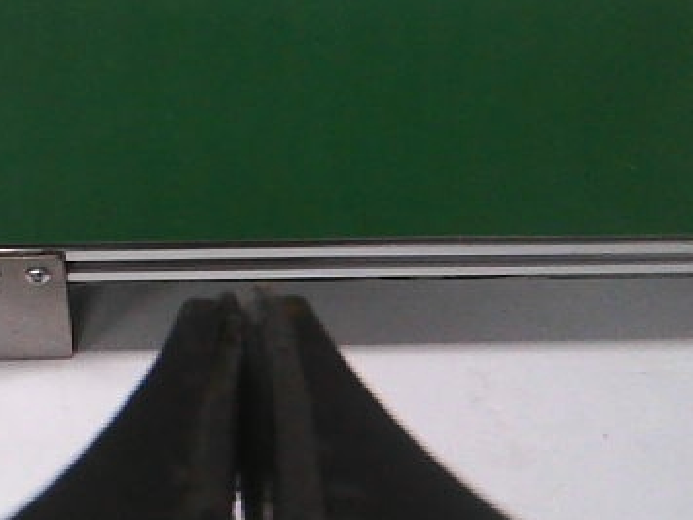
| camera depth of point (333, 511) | 2.9 inches |
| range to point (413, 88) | 14.3 inches |
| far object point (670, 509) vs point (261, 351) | point (670, 509) |
